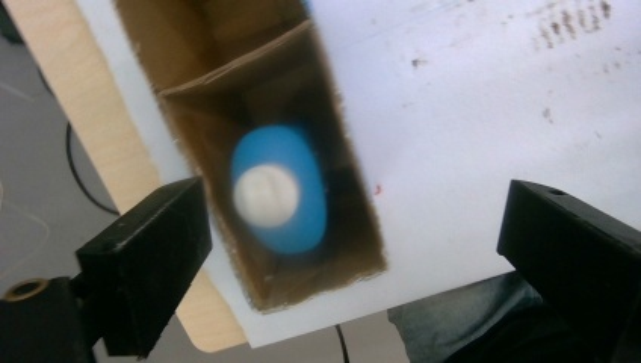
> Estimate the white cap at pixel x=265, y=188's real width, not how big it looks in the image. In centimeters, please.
About 3.3 centimeters, judging by the image.
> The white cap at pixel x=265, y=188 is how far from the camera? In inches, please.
It's 6.4 inches away.
